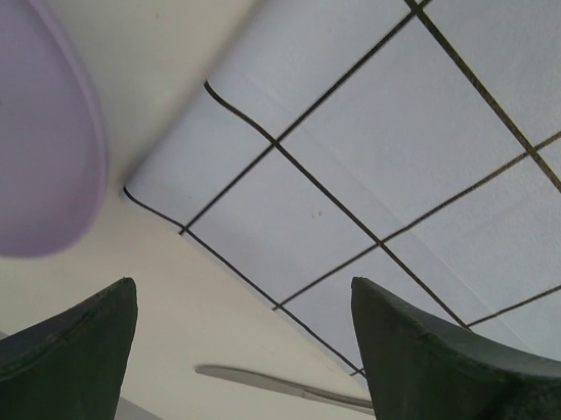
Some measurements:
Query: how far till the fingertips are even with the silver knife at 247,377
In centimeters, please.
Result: The approach-axis offset between the TCP and the silver knife at 247,377 is 4.2 cm.
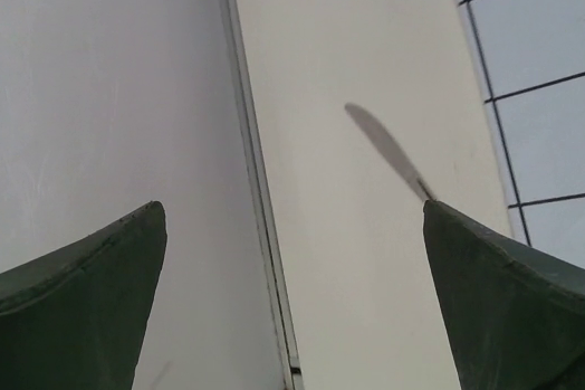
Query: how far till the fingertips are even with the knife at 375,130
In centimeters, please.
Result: The approach-axis offset between the TCP and the knife at 375,130 is 19.0 cm.
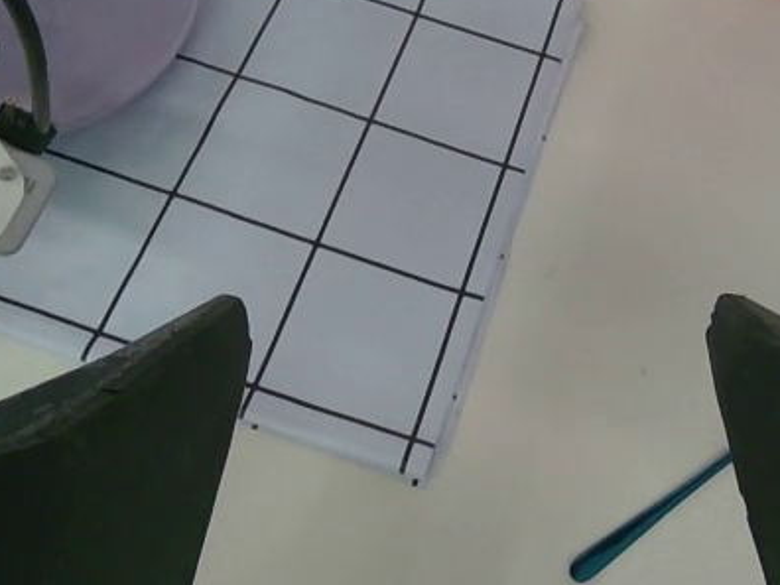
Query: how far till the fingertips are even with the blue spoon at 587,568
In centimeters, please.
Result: The approach-axis offset between the TCP and the blue spoon at 587,568 is 2.0 cm.
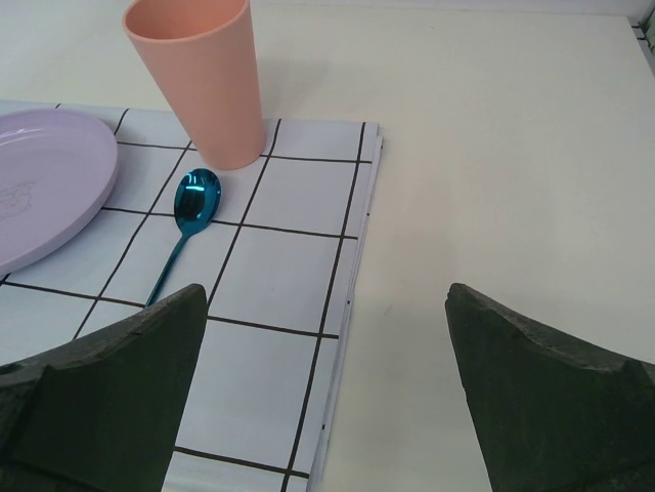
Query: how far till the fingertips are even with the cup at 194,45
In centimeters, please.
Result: The approach-axis offset between the TCP and the cup at 194,45 is 18.0 cm.
